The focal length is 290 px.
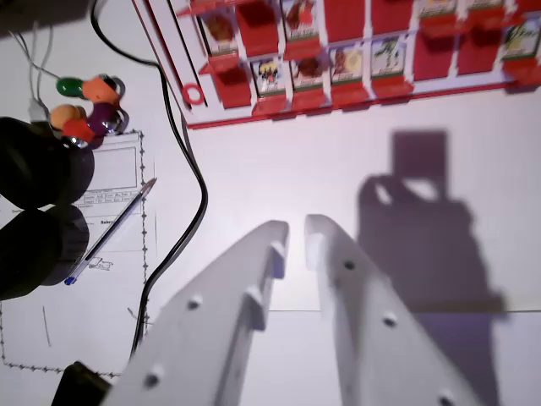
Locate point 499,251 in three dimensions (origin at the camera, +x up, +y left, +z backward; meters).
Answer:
(-0.046, -0.175, -0.226)

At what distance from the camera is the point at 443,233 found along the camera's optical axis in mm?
234

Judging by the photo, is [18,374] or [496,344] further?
[18,374]

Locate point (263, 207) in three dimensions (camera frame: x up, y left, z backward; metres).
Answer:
(-0.014, 0.008, -0.264)

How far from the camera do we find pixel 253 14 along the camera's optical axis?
21.0cm

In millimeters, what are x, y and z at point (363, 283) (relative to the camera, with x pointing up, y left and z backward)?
(-22, -21, -69)

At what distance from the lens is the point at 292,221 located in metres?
0.258

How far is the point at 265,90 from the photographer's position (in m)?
0.251

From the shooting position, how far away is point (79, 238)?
0.302 m

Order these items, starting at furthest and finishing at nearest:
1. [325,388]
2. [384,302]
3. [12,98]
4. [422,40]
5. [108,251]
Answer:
[12,98] > [108,251] > [325,388] > [422,40] > [384,302]

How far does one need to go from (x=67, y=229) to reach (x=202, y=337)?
32.0 cm

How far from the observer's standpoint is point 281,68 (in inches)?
9.33

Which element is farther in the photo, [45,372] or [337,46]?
[45,372]

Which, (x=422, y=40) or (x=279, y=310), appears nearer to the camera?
(x=422, y=40)

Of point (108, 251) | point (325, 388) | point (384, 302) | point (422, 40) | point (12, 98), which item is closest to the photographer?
point (384, 302)

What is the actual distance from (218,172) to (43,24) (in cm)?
27.5

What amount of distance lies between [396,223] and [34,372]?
398 mm

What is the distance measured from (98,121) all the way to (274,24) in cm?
19.1

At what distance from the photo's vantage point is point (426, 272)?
23.5 cm

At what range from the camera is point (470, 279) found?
0.749ft

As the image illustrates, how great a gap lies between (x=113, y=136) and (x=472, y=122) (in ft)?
1.080

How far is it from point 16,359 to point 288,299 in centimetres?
31.3

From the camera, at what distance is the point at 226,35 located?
227 mm
